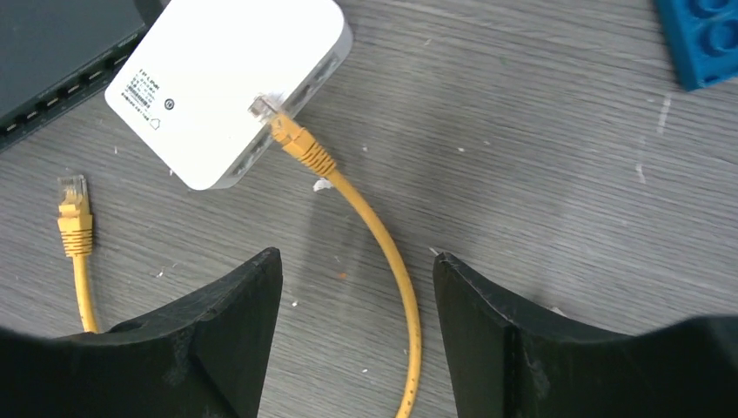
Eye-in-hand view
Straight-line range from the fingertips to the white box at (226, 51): 4.1in.
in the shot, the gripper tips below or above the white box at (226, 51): Below.
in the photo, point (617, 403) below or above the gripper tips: Below.
